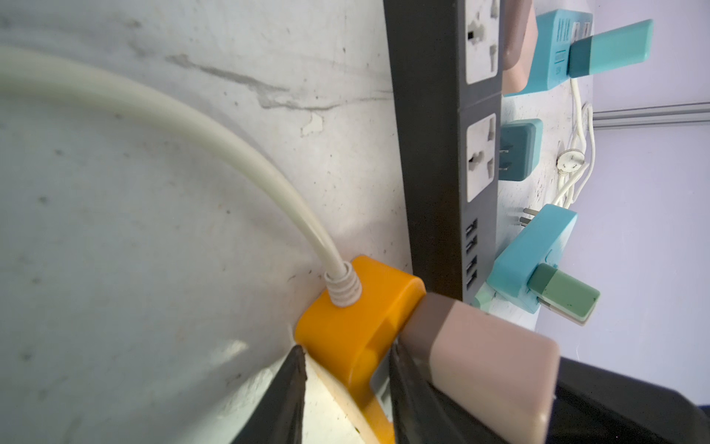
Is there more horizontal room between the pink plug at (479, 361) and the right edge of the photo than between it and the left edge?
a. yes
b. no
b
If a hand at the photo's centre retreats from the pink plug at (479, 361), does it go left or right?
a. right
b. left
b
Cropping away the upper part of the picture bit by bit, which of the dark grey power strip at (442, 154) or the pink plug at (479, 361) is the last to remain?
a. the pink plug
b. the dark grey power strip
a
